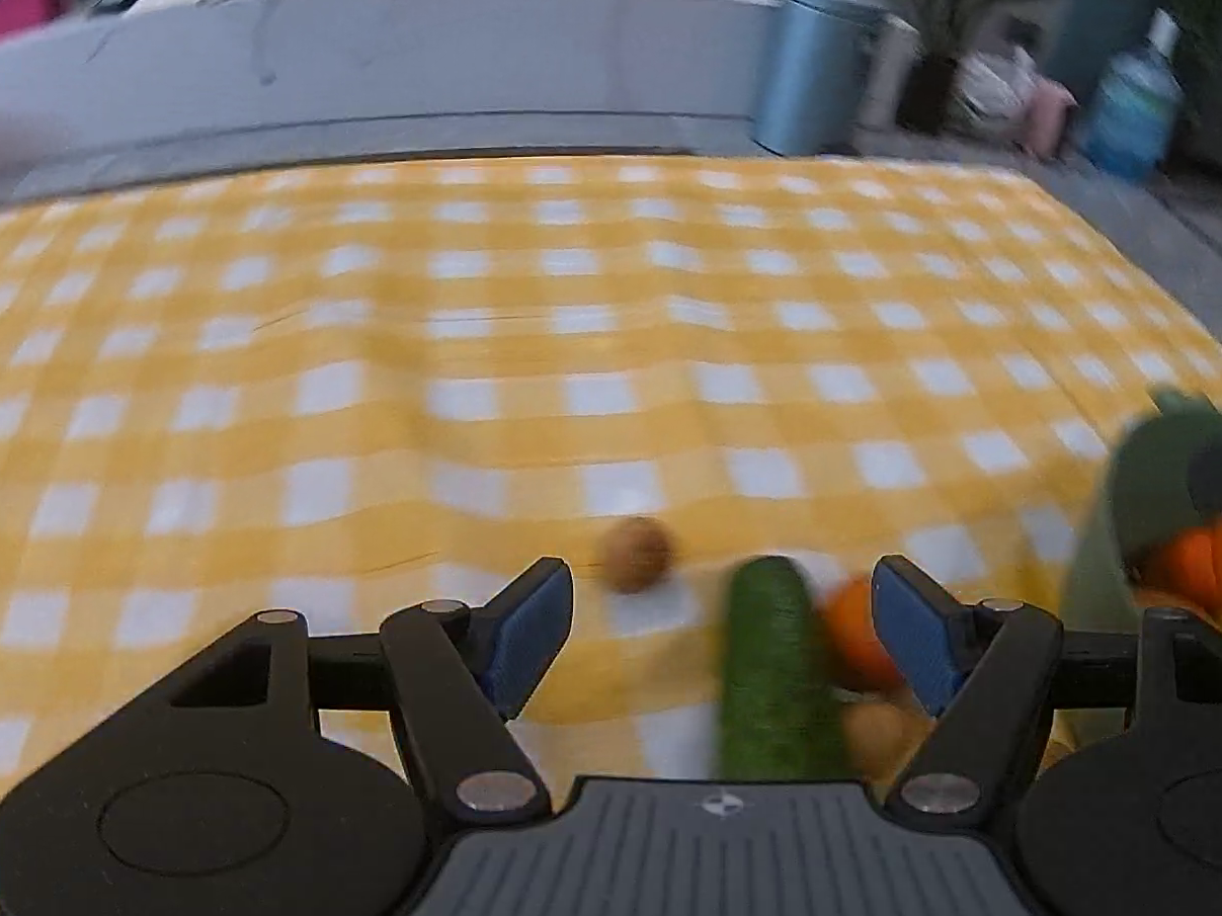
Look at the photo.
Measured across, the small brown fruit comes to 1.1 in.
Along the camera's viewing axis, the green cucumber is 8.3 in out.
